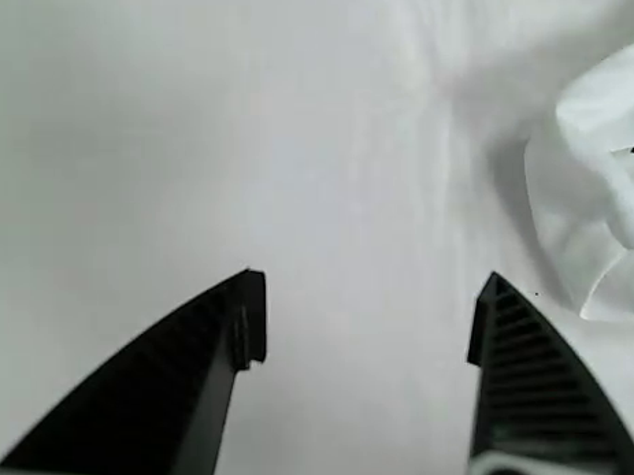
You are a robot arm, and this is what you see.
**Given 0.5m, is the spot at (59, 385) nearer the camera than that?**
yes

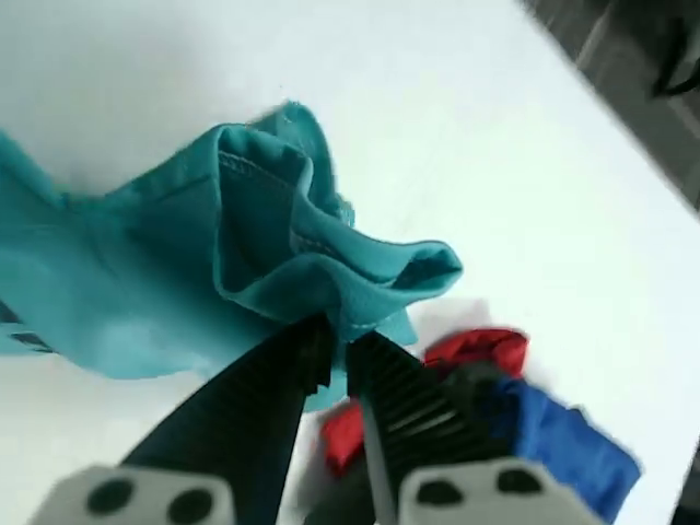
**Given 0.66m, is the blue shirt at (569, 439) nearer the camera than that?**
yes

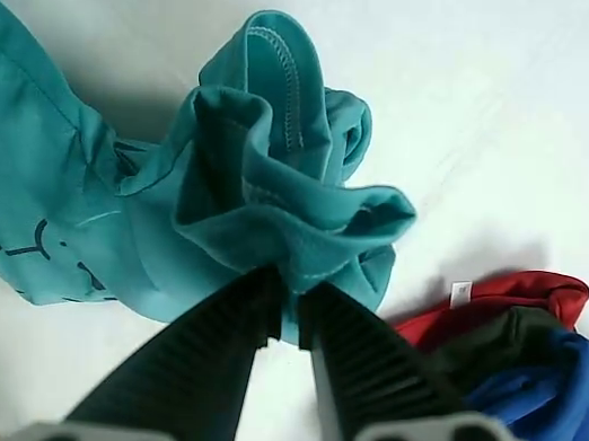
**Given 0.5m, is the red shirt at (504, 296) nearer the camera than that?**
yes

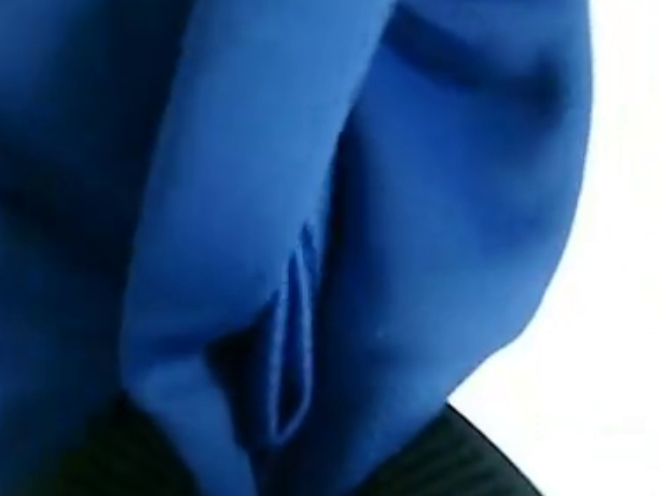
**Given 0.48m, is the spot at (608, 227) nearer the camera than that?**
yes

